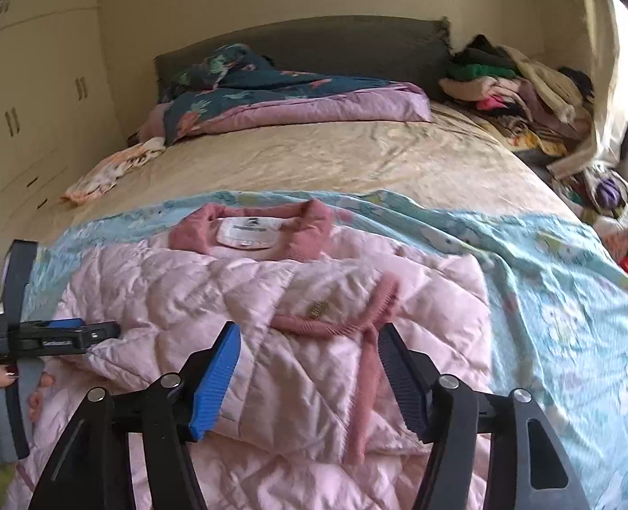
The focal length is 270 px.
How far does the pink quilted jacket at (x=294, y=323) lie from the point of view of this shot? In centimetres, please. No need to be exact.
roughly 20 centimetres
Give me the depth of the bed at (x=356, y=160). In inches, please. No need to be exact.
roughly 25 inches
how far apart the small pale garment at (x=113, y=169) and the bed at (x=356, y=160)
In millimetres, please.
roughly 975 millimetres
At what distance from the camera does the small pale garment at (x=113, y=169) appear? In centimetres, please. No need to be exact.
roughly 86 centimetres
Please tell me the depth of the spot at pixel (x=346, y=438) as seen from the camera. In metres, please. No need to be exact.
roughly 0.13 metres
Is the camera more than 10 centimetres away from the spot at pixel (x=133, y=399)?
no
